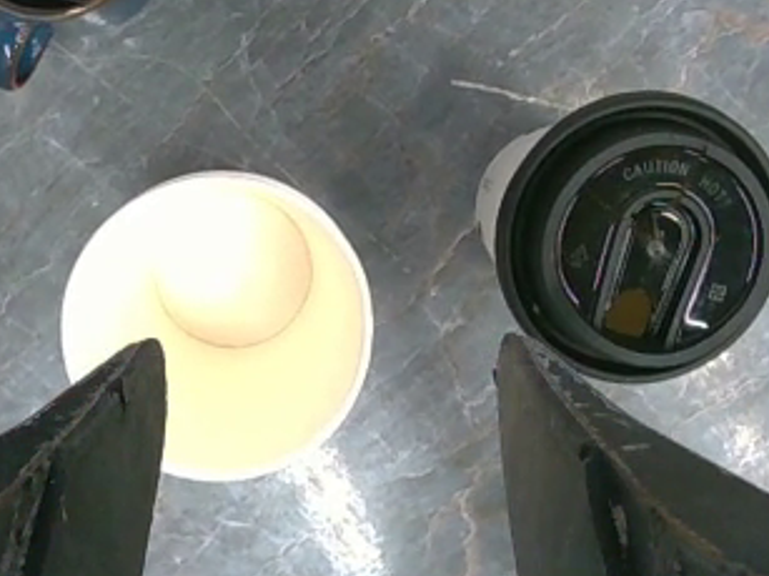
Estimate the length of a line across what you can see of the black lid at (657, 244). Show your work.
Physical size ~ 8.3 cm
Edge pixels: (530, 157), (757, 312)
Apparent size = sqrt((757 - 530)**2 + (312 - 157)**2) = 275 px
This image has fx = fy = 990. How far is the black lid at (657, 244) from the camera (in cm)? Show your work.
Distance from the camera = focal length * physical size / apparent size = 990 * 8.3 / 275 = 29.9 cm
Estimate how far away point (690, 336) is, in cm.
29.4
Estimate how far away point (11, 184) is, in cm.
39.7
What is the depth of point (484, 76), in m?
0.403
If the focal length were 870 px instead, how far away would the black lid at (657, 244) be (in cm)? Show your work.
Distance from the camera = focal length * physical size / apparent size = 870 * 8.3 / 275 = 26.3 cm
